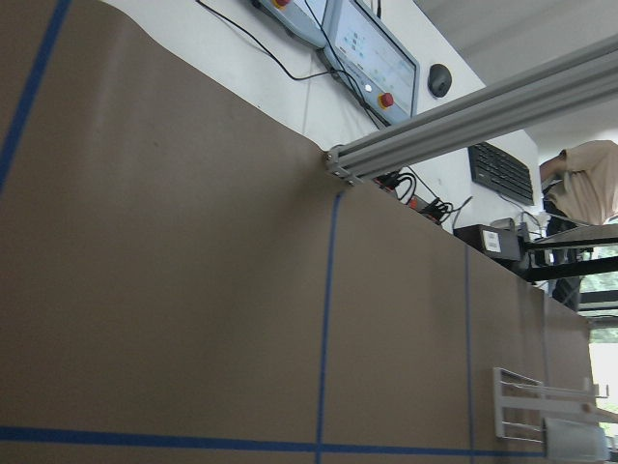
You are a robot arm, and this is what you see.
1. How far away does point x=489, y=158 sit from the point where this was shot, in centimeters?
~135.4 centimeters
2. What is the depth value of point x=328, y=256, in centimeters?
~63.7 centimeters
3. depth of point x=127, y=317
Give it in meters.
~0.426 meters
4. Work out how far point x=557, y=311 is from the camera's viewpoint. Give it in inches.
~49.9 inches
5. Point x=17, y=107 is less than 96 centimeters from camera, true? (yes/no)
yes
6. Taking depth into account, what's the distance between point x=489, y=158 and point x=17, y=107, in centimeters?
~125.6 centimeters
